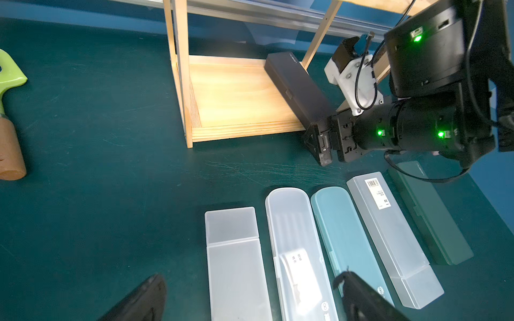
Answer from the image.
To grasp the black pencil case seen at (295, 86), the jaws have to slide right.
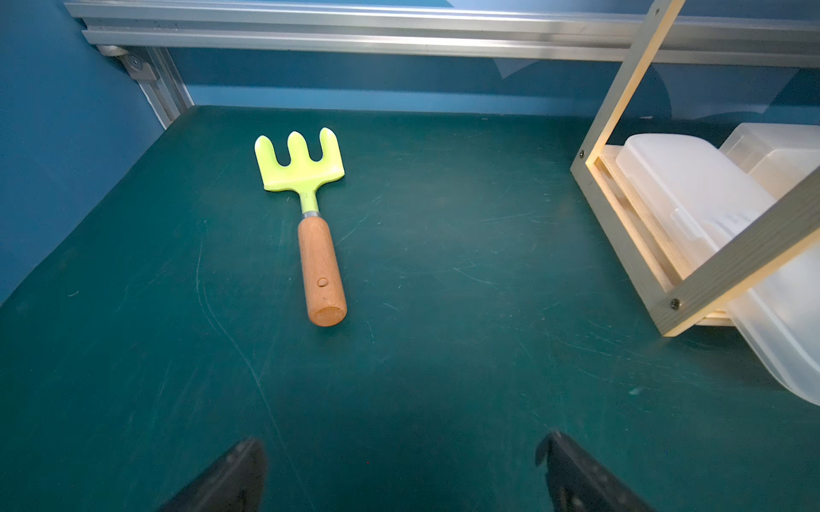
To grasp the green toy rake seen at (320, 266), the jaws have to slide left.
